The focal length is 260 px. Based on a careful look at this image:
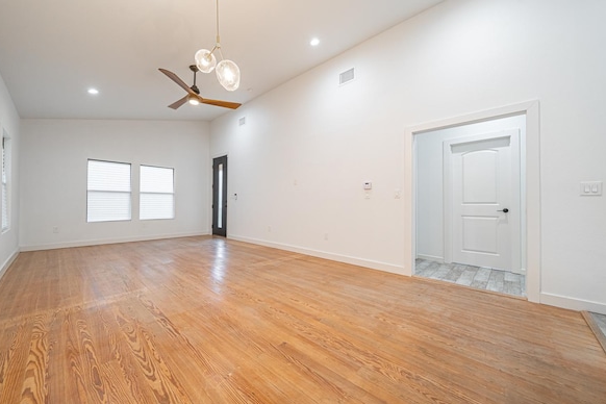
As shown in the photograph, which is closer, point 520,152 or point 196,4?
point 196,4

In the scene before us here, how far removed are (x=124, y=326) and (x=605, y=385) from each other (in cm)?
324

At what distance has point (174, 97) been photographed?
208 inches

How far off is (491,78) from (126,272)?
5.42 m

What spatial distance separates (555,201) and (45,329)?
4.78 meters

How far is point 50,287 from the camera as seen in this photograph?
3.06m

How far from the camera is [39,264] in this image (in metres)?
4.17

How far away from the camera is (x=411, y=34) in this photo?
3.63m

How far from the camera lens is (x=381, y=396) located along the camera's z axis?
4.64ft

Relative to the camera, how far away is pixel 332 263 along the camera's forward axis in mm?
4348

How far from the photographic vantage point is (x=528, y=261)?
281 cm

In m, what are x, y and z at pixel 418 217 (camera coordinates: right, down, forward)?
(2.14, 0.28, 4.93)

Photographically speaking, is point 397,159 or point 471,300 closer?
point 471,300

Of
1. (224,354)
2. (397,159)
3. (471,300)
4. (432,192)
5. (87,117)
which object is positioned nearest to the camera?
(224,354)

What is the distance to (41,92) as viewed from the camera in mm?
4264

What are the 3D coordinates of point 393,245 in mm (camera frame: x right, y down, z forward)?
(1296, 622, 3808)

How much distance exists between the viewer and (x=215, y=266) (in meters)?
4.13

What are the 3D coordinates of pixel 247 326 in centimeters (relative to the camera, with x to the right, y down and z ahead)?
(-47, 103, 216)

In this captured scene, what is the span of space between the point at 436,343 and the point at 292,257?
309 cm

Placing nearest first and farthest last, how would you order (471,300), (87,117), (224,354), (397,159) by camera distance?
(224,354) → (471,300) → (397,159) → (87,117)

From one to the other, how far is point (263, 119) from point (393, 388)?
5638 mm

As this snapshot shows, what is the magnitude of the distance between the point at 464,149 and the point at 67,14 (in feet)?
18.6

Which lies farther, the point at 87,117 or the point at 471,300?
the point at 87,117
